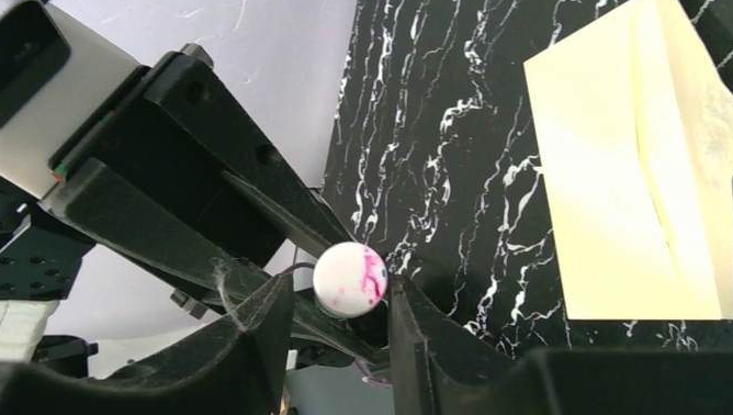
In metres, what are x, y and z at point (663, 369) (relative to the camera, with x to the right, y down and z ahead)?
(0.021, 0.011, 0.033)

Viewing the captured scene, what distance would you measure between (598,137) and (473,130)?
0.137m

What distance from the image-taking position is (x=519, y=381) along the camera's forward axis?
3.7 centimetres

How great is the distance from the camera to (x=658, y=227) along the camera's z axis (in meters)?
0.320

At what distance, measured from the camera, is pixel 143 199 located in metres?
0.158

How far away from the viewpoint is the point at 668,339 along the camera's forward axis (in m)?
0.316

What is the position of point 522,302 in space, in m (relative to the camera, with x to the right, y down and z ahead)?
(0.139, 0.085, 0.422)

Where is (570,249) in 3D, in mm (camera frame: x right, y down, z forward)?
(163, 34, 380)

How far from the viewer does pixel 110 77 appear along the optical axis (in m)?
0.164

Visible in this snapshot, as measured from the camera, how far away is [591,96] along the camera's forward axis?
14.21 inches

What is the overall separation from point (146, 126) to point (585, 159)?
0.317 m

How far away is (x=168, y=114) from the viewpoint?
166 mm

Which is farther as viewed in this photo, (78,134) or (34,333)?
(34,333)

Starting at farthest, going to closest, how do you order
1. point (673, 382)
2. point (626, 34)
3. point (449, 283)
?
point (449, 283), point (626, 34), point (673, 382)

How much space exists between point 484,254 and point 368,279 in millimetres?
347

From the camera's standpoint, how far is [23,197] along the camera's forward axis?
0.235 m

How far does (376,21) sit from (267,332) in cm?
58.4

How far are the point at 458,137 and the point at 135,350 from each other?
1.281ft

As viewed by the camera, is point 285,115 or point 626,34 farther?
point 285,115

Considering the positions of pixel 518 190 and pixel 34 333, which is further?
pixel 518 190

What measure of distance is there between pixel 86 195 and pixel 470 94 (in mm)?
395

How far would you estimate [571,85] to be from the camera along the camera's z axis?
0.377 m

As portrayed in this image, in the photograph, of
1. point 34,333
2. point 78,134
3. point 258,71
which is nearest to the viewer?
point 78,134
